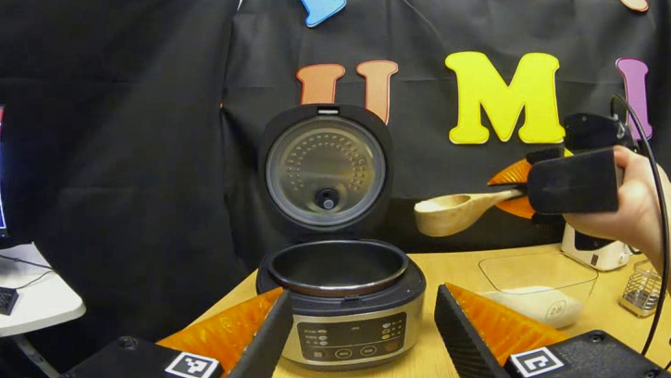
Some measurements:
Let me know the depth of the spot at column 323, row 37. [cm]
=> 80.6 cm
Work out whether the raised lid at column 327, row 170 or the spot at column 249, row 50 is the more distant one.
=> the spot at column 249, row 50
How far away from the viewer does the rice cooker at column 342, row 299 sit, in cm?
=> 28.5 cm
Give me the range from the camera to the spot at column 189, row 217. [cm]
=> 82.5 cm
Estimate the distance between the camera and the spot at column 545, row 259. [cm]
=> 59.3 cm
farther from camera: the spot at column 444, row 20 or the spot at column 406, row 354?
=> the spot at column 444, row 20
